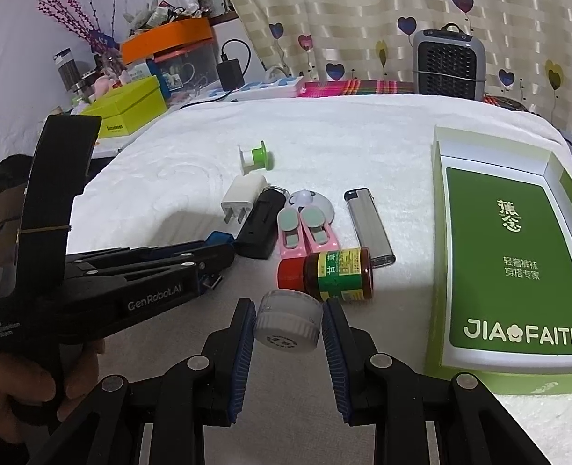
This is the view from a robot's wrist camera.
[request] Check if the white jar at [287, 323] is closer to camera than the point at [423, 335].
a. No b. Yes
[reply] b
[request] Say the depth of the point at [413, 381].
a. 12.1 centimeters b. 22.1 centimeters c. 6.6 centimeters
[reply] c
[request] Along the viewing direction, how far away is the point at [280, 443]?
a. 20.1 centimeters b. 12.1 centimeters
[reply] b
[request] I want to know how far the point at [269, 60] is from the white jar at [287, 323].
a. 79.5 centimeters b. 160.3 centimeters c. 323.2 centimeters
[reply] a
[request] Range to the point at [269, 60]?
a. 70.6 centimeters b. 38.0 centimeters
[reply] a
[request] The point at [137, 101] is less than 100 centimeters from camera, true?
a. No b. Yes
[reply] b
